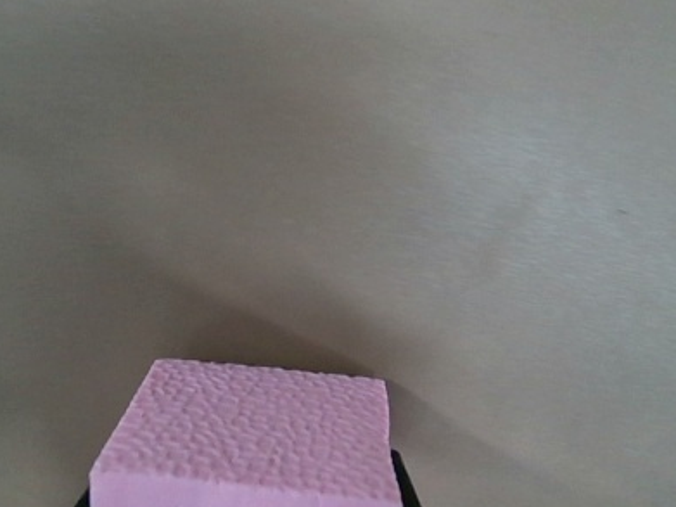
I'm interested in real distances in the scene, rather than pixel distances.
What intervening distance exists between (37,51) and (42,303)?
0.065 metres

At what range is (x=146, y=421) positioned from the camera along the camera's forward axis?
0.453ft

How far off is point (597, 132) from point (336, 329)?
8.2 cm

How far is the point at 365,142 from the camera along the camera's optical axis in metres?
0.167

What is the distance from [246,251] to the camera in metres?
0.172

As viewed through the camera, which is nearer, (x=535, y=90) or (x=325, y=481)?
(x=325, y=481)

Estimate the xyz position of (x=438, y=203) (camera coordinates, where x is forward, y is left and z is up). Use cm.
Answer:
(17.0, -2.5, 1.3)

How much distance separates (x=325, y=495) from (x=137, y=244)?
0.084m

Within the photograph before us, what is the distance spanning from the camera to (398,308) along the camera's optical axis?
17.5 centimetres

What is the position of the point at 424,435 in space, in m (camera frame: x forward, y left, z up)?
(0.182, -0.023, -0.049)

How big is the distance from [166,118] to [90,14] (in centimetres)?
3.1

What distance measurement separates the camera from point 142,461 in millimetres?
124

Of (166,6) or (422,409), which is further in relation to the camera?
(422,409)

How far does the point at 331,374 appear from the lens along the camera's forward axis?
0.586 ft

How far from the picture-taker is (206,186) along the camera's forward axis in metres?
0.168

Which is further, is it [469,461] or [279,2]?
[469,461]

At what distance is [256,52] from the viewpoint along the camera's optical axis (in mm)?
162

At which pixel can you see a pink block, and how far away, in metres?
(242, 506), 0.122 metres
